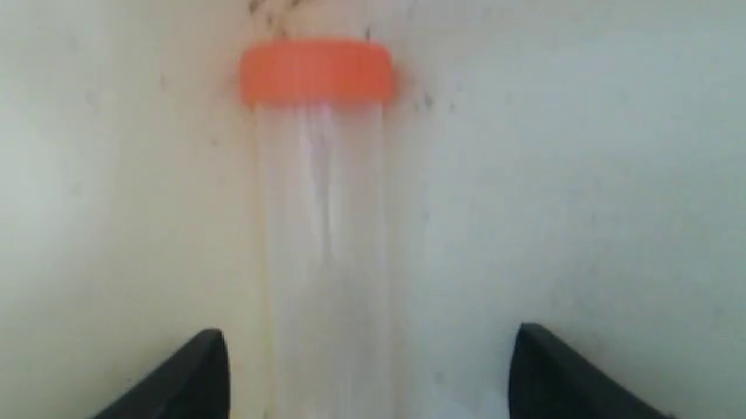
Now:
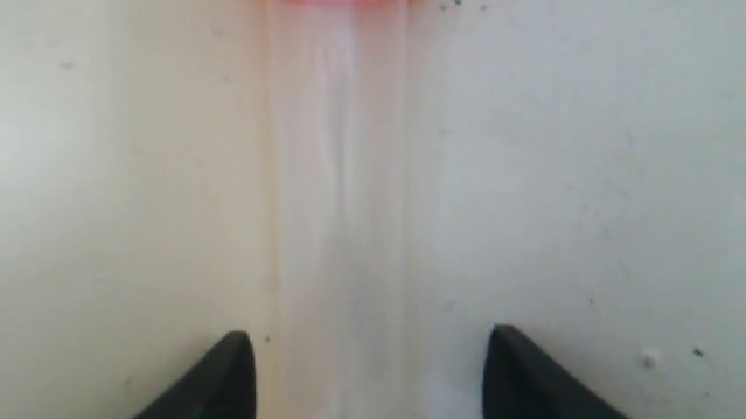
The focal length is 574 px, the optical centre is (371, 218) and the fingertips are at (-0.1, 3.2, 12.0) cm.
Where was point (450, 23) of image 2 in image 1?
[421, 119]
